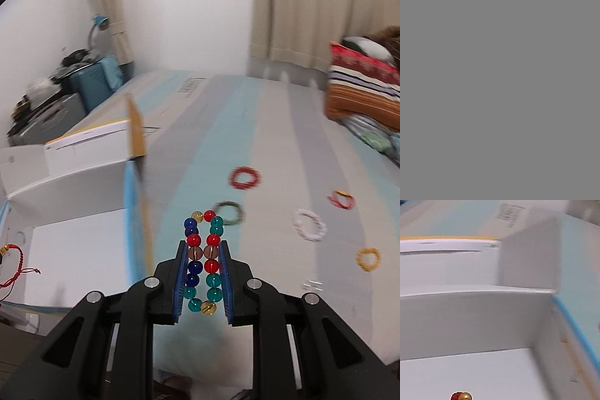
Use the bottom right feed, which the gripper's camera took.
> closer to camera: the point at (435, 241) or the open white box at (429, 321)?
The closer one is the open white box at (429, 321).
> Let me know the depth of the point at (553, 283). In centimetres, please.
Around 35.4cm.
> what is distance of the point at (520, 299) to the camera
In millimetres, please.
Close to 333mm.
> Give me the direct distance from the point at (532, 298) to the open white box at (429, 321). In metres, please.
Around 0.147m.
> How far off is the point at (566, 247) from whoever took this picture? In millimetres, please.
Around 901mm.
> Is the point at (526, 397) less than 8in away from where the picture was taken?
no
